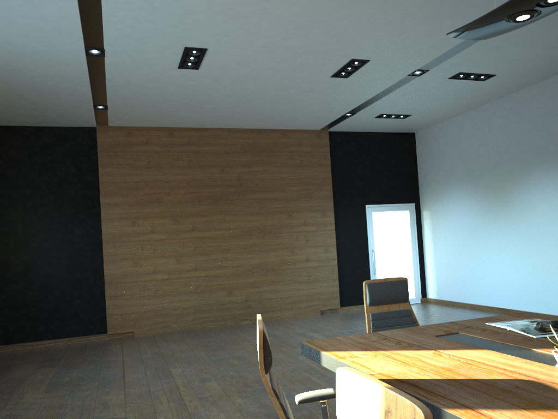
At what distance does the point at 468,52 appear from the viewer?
239 inches

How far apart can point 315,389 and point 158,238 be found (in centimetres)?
484

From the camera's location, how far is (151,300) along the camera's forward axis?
8552mm

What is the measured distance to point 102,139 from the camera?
8415 mm

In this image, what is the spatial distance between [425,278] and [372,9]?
6.96 m

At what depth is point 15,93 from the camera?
6509 millimetres

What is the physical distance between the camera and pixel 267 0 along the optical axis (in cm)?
447

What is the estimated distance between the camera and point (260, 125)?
29.9 ft

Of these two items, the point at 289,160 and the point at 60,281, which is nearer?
the point at 60,281

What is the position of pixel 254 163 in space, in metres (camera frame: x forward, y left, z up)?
(9.28, 0.48, 1.30)

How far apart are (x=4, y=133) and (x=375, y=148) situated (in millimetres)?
6988

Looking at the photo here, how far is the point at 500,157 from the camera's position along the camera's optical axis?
27.3 feet

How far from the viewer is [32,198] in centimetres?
811

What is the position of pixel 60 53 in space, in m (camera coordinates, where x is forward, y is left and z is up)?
(5.35, 2.42, 1.97)

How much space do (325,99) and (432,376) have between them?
6118 mm

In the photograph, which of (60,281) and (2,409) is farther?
(60,281)

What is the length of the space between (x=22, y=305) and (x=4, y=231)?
1.25m

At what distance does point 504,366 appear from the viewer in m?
2.32

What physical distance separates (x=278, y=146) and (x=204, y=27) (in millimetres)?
4595

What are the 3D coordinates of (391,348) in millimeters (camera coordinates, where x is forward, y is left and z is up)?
(2836, -661, -687)

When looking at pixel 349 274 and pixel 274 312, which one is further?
pixel 349 274

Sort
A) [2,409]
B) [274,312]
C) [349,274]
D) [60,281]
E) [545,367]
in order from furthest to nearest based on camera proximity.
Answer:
[349,274] > [274,312] > [60,281] > [2,409] > [545,367]

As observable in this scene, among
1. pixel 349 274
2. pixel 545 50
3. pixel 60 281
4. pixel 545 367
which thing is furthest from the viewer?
pixel 349 274
